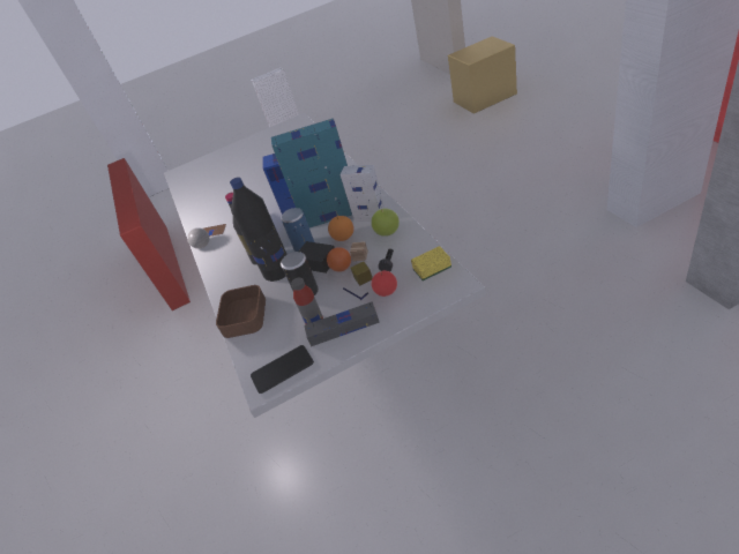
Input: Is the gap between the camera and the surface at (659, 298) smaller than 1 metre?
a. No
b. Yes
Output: a
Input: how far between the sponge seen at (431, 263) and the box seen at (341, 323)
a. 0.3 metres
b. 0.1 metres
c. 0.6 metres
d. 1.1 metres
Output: a
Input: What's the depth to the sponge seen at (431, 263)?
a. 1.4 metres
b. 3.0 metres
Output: a
